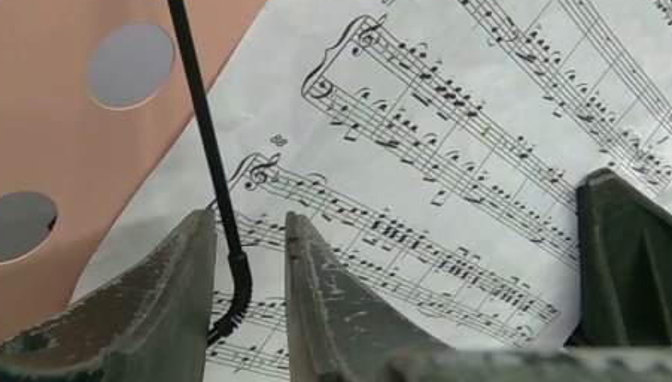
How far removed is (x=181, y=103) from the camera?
0.440 feet

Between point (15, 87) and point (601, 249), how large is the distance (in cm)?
21.1

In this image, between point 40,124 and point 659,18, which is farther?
point 659,18

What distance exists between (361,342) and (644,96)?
7.59 inches

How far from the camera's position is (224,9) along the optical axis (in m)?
0.13

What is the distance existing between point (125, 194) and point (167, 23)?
3.9 centimetres

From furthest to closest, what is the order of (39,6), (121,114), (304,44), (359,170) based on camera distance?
1. (359,170)
2. (304,44)
3. (121,114)
4. (39,6)

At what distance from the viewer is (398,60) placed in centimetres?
16.4

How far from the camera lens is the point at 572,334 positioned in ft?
0.92

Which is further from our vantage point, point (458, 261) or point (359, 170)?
point (458, 261)

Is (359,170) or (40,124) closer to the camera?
(40,124)

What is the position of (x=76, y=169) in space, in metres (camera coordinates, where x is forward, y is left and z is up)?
(0.126, 0.052, 0.004)

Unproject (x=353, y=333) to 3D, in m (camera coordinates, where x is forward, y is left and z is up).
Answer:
(0.081, -0.002, -0.017)

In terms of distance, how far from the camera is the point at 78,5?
0.11m

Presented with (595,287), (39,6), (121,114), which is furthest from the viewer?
(595,287)

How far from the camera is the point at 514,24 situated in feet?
0.59

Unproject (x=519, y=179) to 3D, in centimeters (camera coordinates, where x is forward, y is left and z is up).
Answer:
(21.6, -5.9, 0.4)

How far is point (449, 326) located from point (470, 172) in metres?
0.06

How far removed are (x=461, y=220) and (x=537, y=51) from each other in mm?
57

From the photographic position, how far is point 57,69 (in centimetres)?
11.3

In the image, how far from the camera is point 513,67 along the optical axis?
19.0 cm

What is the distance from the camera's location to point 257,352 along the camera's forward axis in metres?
0.19
